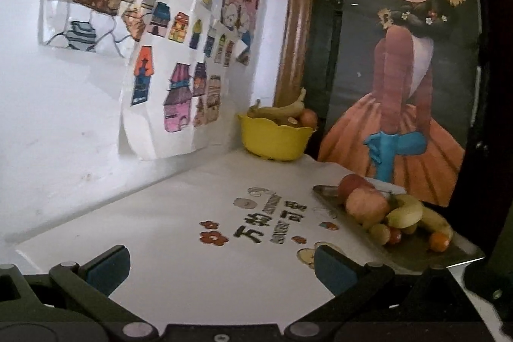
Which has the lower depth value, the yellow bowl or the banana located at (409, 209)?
The banana
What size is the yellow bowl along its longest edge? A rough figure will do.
About 7 inches
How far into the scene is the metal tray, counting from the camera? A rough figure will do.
About 12 inches
